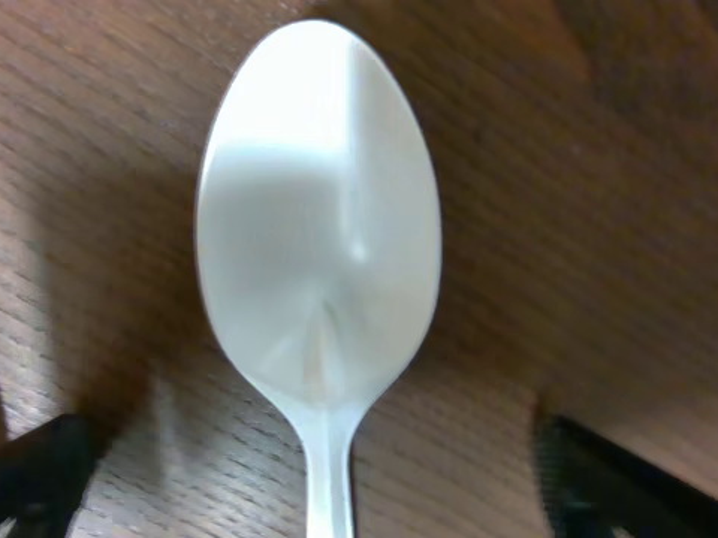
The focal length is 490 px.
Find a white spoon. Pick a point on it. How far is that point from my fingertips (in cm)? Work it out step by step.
Where the fingertips would meet: at (303, 441), depth ≈ 9.5 cm
White spoon: at (319, 206), depth ≈ 7.5 cm
Forward = object depth − fingertip depth = 7.5 − 9.5 = -2.0 cm
Right of the fingertips ≈ 0.3 cm
Down from the fingertips ≈ -4.3 cm
Total distance = √(forward² + right² + down²) = √((-2.0)² + 0.3² + (-4.3)²) = 4.8 cm
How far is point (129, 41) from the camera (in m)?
0.076
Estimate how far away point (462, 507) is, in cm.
10.3
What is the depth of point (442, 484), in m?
0.101
